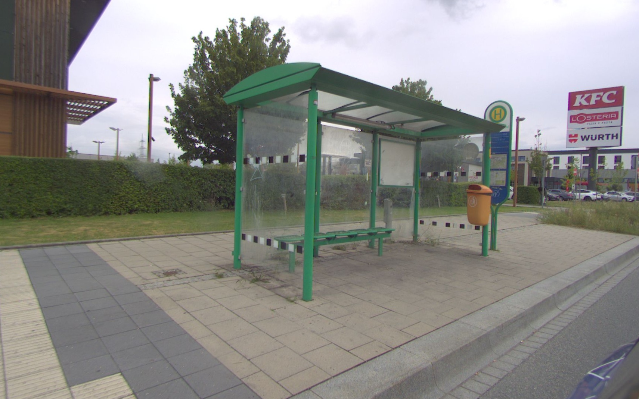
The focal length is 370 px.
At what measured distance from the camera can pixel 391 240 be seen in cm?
780

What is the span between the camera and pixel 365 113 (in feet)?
22.2

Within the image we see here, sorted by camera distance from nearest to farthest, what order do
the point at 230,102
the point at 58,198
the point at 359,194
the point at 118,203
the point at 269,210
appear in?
1. the point at 230,102
2. the point at 58,198
3. the point at 118,203
4. the point at 269,210
5. the point at 359,194

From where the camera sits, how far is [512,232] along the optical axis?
10368 millimetres

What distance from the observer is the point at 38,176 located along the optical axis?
336 inches

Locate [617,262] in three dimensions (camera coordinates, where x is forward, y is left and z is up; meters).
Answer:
(7.56, -5.80, -1.17)

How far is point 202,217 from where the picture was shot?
9.64m

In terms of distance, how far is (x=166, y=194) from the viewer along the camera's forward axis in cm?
1063

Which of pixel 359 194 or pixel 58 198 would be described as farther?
pixel 359 194

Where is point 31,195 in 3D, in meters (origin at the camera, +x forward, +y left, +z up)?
(8.46, 6.82, 0.08)

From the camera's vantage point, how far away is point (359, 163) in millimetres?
6871

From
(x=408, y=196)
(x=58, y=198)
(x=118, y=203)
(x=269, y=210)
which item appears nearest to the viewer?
(x=58, y=198)

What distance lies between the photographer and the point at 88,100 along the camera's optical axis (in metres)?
14.6

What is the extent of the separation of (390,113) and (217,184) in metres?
6.74

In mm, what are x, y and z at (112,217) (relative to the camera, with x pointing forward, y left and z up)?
(9007, 5146, -426)

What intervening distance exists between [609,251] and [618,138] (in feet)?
256

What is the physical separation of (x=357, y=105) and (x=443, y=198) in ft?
55.8

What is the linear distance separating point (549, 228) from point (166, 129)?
12.7 meters

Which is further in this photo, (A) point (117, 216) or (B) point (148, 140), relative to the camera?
(B) point (148, 140)

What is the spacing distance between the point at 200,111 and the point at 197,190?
2.36m

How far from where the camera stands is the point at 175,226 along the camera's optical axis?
8.17 meters

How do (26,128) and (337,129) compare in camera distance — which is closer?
(337,129)

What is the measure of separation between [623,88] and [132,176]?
85.3 meters
